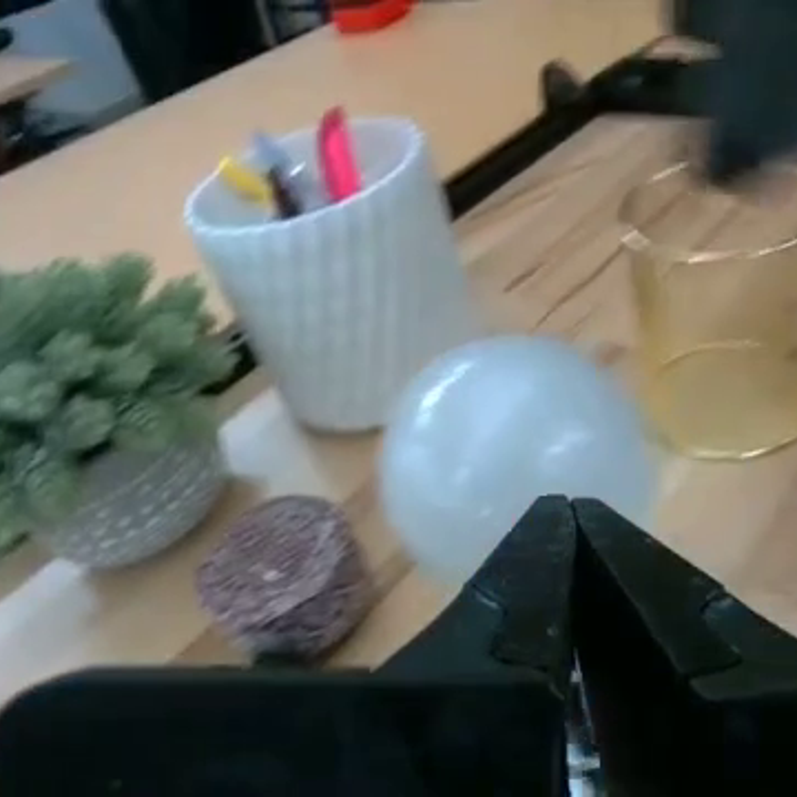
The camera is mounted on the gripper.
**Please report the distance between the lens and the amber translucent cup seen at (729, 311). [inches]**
10.6 inches

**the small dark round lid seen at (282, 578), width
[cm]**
5.8 centimeters

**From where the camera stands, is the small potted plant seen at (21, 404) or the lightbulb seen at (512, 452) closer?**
the lightbulb

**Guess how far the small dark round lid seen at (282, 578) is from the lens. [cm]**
26.1 centimeters

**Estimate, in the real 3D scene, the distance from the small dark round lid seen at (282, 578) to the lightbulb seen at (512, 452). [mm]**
151 millimeters

